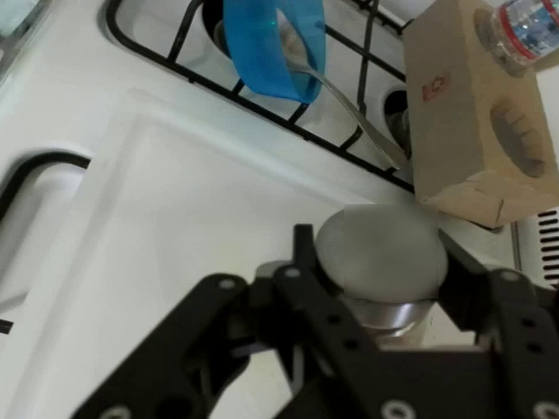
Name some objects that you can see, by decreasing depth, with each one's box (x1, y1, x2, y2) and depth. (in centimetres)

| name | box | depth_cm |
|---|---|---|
| metal spoon | [278, 19, 408, 169] | 36.8 |
| blue plastic cup | [224, 0, 326, 104] | 30.0 |

